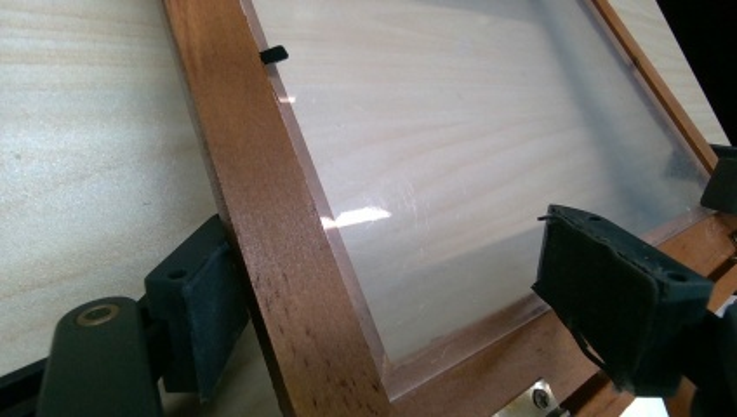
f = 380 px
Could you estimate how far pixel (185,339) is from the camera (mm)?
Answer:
62mm
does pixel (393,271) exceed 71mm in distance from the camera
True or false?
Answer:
true
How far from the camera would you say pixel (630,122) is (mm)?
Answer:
275mm
